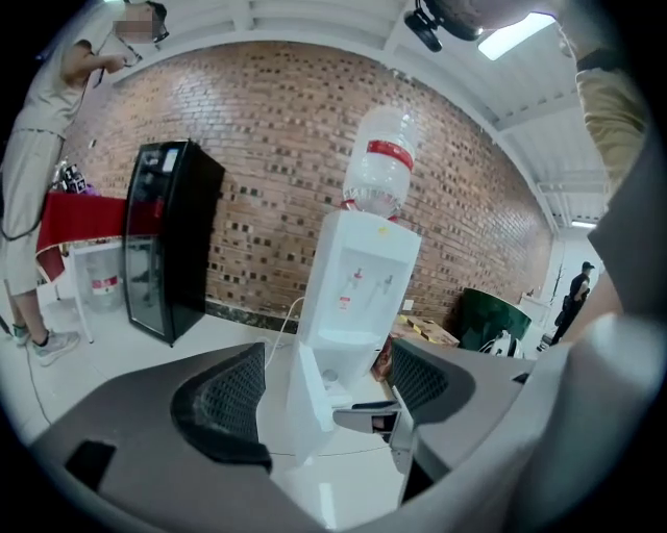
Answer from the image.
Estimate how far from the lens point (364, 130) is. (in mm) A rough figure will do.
Somewhere near 474 mm.

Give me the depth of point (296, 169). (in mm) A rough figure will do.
900 mm, roughly.

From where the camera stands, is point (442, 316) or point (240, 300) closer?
Point (240, 300) is closer to the camera.

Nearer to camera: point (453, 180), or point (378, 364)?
Point (378, 364) is the nearer one.

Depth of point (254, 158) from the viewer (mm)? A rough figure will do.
841 mm from the camera.

